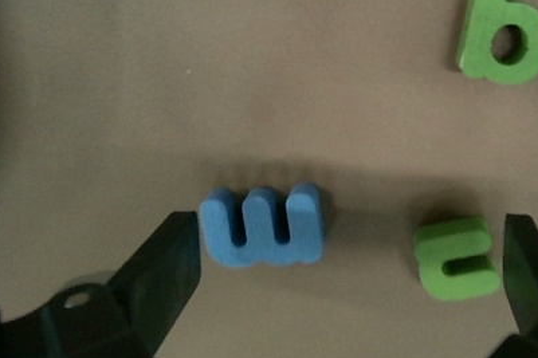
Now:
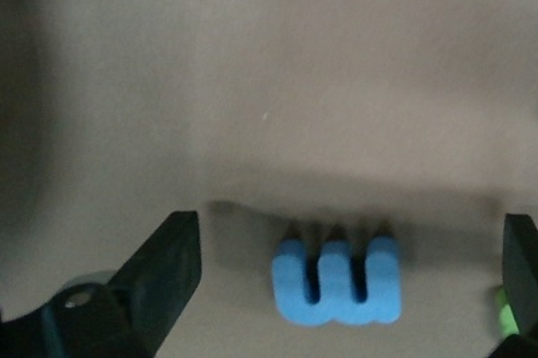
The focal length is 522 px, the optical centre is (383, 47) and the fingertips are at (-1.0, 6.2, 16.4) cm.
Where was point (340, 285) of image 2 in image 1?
[264, 227]
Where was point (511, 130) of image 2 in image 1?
[416, 76]
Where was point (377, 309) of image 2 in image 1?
[300, 249]
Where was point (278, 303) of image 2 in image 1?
[207, 247]
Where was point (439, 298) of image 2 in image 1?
[362, 242]
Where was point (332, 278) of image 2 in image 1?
[256, 220]
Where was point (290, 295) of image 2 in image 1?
[218, 238]
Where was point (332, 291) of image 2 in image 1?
[256, 233]
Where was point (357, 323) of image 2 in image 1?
[282, 264]
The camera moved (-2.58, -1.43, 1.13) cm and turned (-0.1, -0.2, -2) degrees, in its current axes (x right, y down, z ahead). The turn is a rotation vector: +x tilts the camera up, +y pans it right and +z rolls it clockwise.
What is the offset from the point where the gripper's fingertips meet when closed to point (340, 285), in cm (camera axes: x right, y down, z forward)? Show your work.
Same point in image 1: (264, 227)
Lens distortion: small
Corrected for the turn = (264, 227) rotated by (0.1, 0.2, 2) degrees = (260, 222)
Disparity in x = 260 − 340 = -80 px
Pixels from centre = 260 − 383 = -123 px
Depth = (focal length × move right − pixels from centre × move ahead) / disparity = (522 × (-2.58) − (-123) × 1.13) / (-80) = (-1346.76 − (-138.99)) / (-80) = -1207.77 / (-80) = 15.1 cm
Right of the camera = (x − centre x) × depth / focal length = (340 − 383) × 15.1 / 522 = -1.2 cm
Down from the camera = (y − centre y) × depth / focal length = (285 − 47) × 15.1 / 522 = 6.9 cm
From the fingertips = (right, down, depth) − fingertips = (-1.2, 6.9, 15.1) − (-1.0, 6.2, 16.4) = (-0.2, 0.7, -1.3) cm
Between the fingers? yes
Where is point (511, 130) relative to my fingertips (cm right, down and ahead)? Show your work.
Same point in image 1: (416, 76)
Lens distortion: small
Corrected for the turn = (416, 76) rotated by (0.1, 0.2, 2) degrees = (417, 76)
Disparity in x = 417 − 511 = -94 px
Pixels from centre = 417 − 383 = 34 px
Depth = (focal length × move right − pixels from centre × move ahead) / disparity = (522 × (-2.58) − 34 × 1.13) / (-94) = (-1346.76 − 38.42) / (-94) = -1385.18 / (-94) = 14.7 cm
Right of the camera = (x − centre x) × depth / focal length = (511 − 383) × 14.7 / 522 = 3.6 cm
Down from the camera = (y − centre y) × depth / focal length = (130 − 47) × 14.7 / 522 = 2.3 cm
From the fingertips = (right, down, depth) − fingertips = (3.6, 2.3, 14.7) − (-1.0, 6.2, 16.4) = (4.6, -3.9, -1.7) cm
Between the fingers? no
